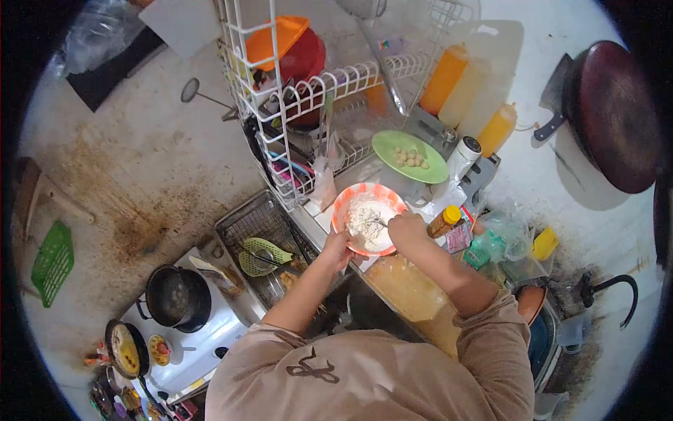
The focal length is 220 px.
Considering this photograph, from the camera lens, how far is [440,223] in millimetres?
511

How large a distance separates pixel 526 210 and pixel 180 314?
1138 millimetres

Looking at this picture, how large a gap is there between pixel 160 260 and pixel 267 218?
1.574 feet

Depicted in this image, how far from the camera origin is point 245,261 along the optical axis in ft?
2.244

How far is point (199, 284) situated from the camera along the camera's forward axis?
57.1cm

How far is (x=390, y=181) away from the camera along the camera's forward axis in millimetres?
605

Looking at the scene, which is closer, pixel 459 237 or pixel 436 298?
pixel 436 298

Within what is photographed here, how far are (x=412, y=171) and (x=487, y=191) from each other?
330 mm

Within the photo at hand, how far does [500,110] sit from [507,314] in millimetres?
439

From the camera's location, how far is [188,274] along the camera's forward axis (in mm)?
568

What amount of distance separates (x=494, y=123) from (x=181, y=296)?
1033 mm

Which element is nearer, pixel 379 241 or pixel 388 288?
pixel 388 288

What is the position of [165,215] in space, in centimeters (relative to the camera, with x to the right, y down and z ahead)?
(-55.1, 0.0, 50.8)

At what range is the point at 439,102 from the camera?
0.492 meters

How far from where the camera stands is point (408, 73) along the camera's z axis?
1.332 feet

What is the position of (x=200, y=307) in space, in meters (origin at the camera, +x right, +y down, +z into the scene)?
(-0.462, 0.299, 0.549)

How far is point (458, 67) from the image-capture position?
386 millimetres

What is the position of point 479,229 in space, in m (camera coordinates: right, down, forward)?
(0.411, 0.039, 0.544)

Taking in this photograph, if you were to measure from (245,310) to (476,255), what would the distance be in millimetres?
781

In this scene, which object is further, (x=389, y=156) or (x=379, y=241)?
(x=379, y=241)

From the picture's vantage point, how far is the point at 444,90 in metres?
0.455
